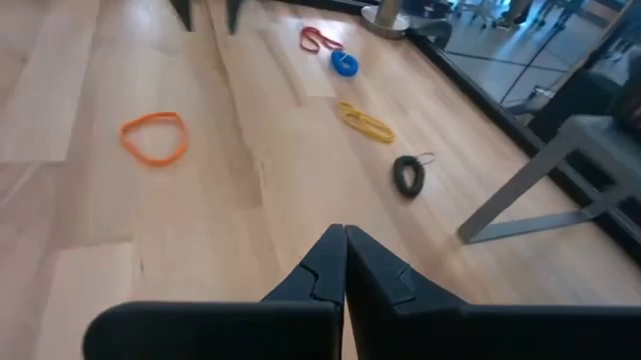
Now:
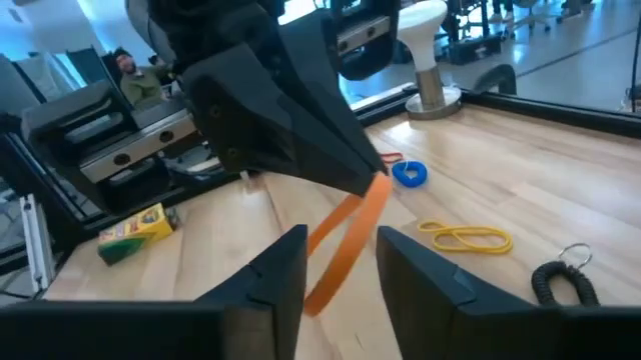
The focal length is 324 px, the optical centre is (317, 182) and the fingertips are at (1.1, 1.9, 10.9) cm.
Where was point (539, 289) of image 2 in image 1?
[397, 169]
